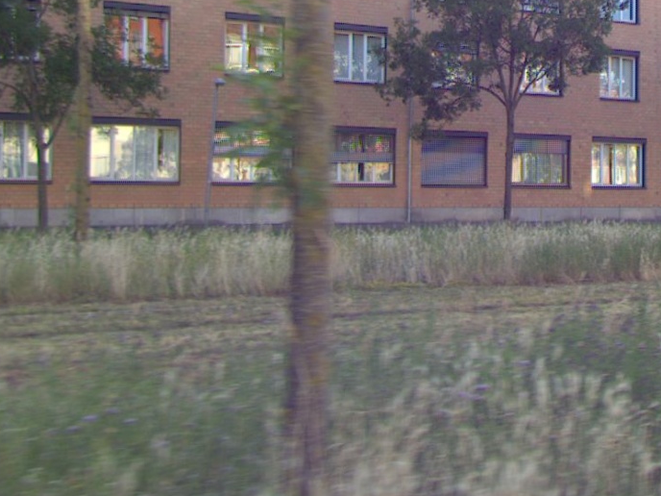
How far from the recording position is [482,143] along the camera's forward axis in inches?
1408

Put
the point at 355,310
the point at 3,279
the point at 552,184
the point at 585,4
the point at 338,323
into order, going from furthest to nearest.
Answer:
the point at 552,184
the point at 585,4
the point at 3,279
the point at 355,310
the point at 338,323

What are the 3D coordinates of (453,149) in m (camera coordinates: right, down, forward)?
(4.69, -3.58, 35.58)

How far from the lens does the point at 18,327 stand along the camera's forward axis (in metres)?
8.50

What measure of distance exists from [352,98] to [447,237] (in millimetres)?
21591

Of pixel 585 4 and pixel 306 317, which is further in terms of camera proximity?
pixel 585 4

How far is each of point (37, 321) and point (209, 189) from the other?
943 inches

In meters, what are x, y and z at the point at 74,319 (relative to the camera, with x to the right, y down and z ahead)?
(-2.14, 0.57, 8.90)

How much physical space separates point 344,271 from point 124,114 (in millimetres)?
21737

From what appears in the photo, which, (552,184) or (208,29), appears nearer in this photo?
(208,29)

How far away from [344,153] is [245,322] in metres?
26.6

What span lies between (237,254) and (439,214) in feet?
11.5

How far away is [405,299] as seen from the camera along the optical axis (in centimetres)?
539

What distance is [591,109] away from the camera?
37107mm

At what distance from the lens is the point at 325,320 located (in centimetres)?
853

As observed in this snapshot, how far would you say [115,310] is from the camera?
9407 millimetres

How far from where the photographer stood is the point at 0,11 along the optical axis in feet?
72.8

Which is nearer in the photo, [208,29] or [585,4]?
[585,4]

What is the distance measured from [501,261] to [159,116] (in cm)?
2170

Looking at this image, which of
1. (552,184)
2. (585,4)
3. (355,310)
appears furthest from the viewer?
(552,184)

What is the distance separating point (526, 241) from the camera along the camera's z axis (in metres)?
13.3

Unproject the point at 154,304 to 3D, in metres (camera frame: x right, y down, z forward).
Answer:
(-1.68, 0.52, 10.06)

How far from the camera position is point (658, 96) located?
38.1m
